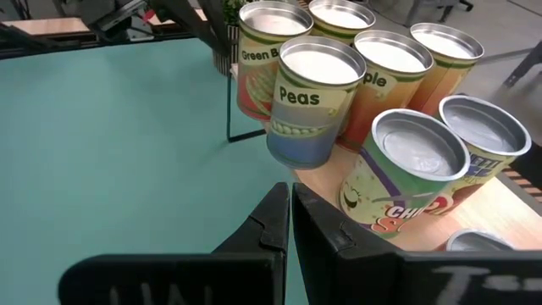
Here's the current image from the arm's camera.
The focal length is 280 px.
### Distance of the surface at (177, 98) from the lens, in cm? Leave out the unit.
52.5

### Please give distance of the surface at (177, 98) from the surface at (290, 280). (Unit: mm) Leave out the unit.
378

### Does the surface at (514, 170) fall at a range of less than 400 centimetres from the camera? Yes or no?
Yes.

